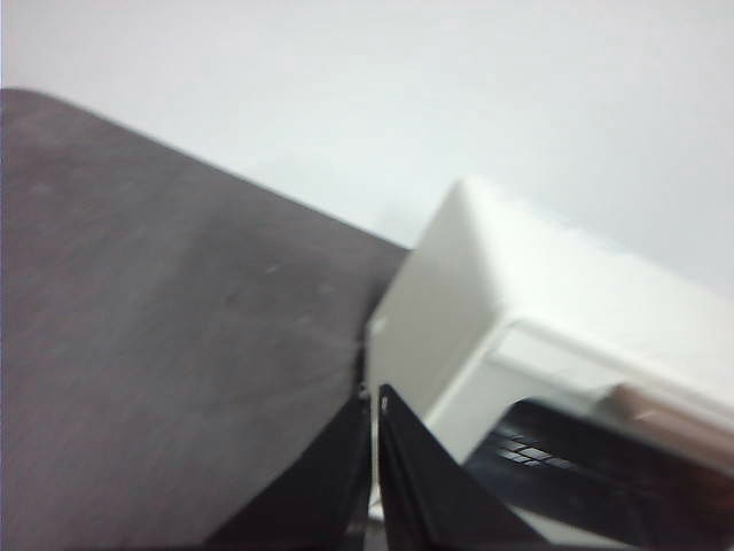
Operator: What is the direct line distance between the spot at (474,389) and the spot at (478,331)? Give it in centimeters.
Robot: about 3.5cm
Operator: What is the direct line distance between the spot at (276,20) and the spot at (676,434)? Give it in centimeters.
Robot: about 57.9cm
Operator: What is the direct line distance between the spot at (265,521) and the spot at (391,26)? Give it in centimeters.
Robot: about 63.6cm
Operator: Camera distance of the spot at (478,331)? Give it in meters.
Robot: about 0.283m
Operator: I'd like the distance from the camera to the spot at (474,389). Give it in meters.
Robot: about 0.292m
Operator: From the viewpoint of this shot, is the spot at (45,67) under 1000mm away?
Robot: yes
